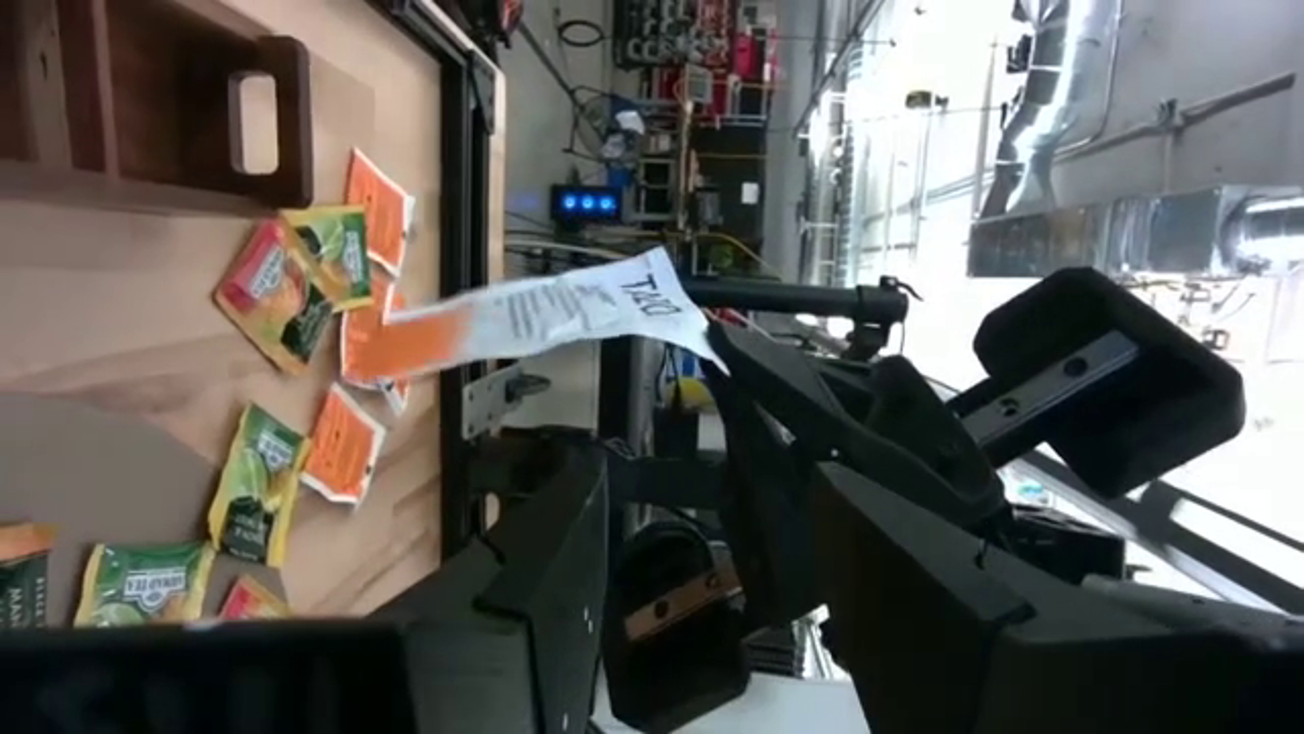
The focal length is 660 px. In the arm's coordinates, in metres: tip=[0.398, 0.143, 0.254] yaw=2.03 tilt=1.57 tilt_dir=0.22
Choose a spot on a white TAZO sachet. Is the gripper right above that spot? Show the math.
White TAZO sachet: pixel (622, 298)
Spot straight below the gripper: left of the picture
Error right in the picture ≈ 0.008 m
Error up in the picture ≈ -0.052 m
Picture right, in the arm's axes = (cos(yaw), sin(yaw)) = (cos(2.03), sin(2.03)) = (-0.443, 0.896)
Picture up, in the arm's axes = (-sin(yaw), cos(yaw)) = (-0.896, -0.443)
Move = error right × picture right + error up × picture up = 0.008 × (-0.443, 0.896) + (-0.052) × (-0.896, -0.443) = (0.043, 0.030) m
New position = tip + move = (0.398, 0.143) + (0.043, 0.030) = (0.441, 0.173) m
Distance to move = √(0.043² + 0.030²) = 0.052 m
Lined up (within 0.02 m)? 0.052 ≥ 0.02, so no
